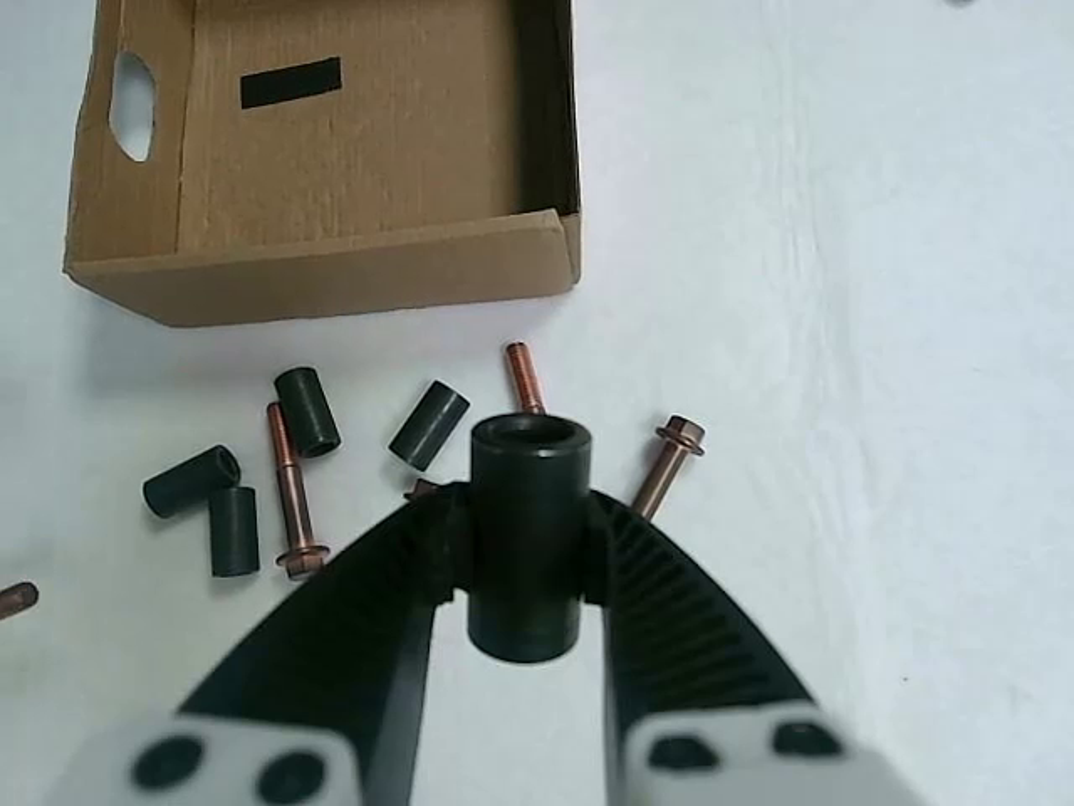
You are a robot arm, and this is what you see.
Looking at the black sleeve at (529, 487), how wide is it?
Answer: 2.0 cm
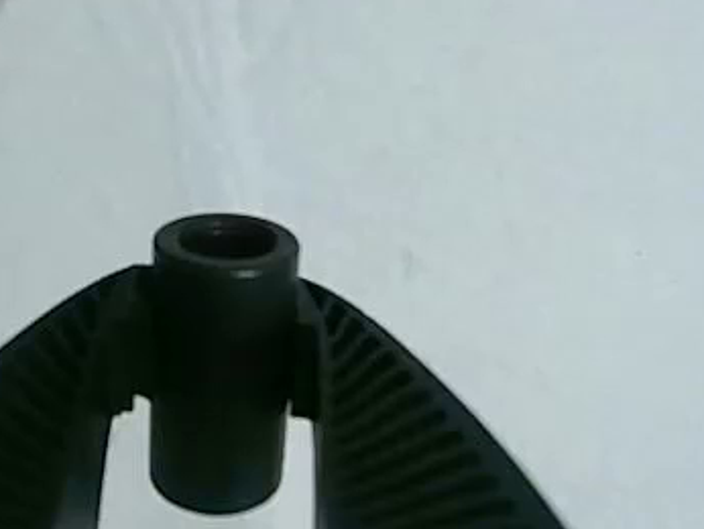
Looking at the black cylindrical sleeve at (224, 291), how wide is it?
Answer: 1.9 cm
